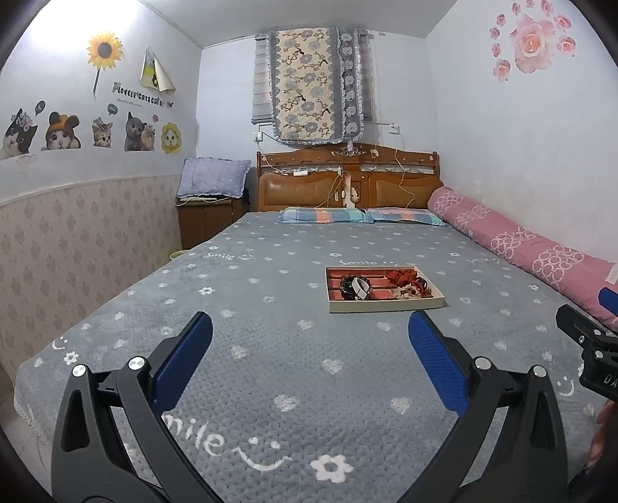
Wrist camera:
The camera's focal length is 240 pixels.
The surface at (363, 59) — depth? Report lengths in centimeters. Approximately 183.5 centimeters.
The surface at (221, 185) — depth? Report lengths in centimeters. Approximately 196.3 centimeters.
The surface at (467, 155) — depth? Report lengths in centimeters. Approximately 154.8 centimeters.
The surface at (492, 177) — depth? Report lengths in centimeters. Approximately 126.5 centimeters.
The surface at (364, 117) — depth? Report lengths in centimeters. Approximately 201.3 centimeters.
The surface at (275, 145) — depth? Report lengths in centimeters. Approximately 220.1 centimeters.
